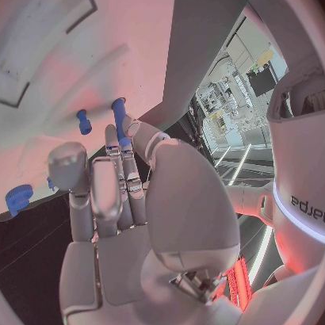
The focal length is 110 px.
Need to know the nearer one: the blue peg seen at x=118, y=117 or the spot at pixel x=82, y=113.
The spot at pixel x=82, y=113.
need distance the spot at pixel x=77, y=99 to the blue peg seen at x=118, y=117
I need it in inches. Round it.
About 2 inches.
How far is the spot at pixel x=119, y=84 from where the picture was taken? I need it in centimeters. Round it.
About 11 centimeters.
